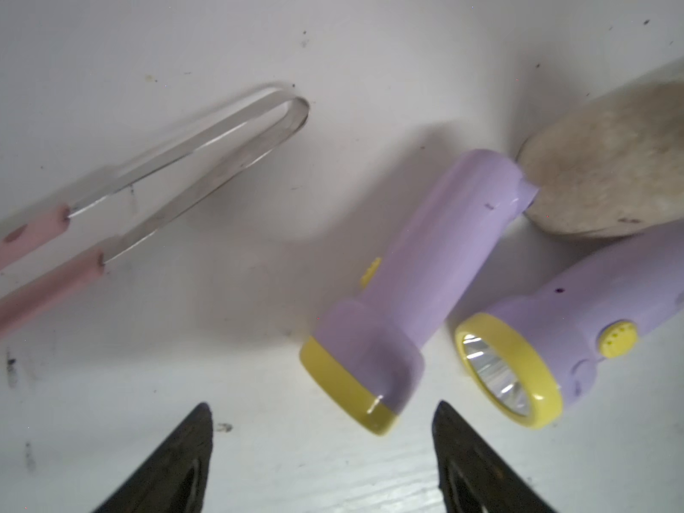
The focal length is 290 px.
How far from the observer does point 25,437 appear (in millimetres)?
118

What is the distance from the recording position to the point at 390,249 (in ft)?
0.413

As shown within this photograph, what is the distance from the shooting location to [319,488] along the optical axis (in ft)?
0.456

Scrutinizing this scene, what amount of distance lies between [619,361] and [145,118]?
275 mm

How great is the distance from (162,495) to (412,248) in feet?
0.345

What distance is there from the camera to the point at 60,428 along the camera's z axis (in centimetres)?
12.1

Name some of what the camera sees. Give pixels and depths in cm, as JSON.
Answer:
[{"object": "jar", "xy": [623, 163], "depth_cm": 11.7}]

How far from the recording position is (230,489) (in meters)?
0.132

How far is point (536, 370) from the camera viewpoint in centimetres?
11.2

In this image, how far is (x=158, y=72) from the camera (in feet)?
0.446

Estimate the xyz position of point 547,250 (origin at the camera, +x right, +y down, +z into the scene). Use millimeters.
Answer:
(110, -3, 164)

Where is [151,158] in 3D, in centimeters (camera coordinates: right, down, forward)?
(-9.3, -4.4, 13.2)

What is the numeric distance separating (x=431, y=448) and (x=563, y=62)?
0.703 ft

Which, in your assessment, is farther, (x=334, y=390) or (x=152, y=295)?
(x=152, y=295)

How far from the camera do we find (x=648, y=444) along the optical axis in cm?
16.9

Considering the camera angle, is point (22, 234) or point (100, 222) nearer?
point (22, 234)

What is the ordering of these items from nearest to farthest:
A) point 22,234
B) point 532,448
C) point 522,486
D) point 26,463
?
point 522,486 → point 22,234 → point 26,463 → point 532,448

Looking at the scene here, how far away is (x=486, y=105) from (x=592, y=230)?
0.079 metres
